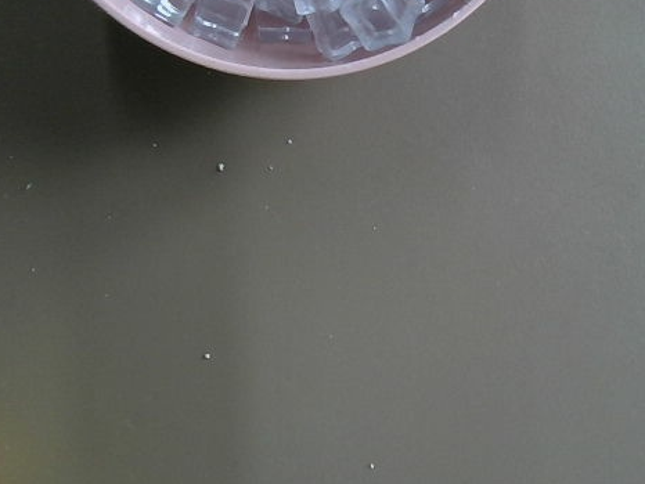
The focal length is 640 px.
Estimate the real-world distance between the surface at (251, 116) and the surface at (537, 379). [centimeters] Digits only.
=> 20.4
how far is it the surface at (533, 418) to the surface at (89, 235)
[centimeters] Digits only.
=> 25.3
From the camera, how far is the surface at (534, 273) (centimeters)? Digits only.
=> 32.9
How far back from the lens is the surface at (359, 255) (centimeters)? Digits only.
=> 33.3
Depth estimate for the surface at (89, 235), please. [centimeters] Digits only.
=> 33.9
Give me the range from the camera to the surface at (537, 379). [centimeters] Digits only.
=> 33.7
